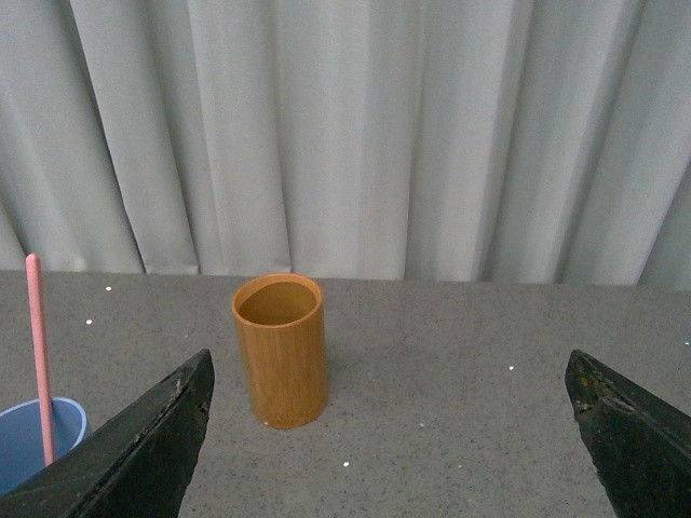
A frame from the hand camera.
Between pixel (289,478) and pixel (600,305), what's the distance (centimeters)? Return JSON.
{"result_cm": 48.0}

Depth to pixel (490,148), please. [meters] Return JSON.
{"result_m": 0.548}

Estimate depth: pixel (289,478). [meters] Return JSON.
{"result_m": 0.375}

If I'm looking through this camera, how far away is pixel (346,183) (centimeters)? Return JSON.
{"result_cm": 58.1}

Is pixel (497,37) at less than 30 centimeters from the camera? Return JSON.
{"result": false}

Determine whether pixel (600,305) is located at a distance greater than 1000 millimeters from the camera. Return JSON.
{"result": false}

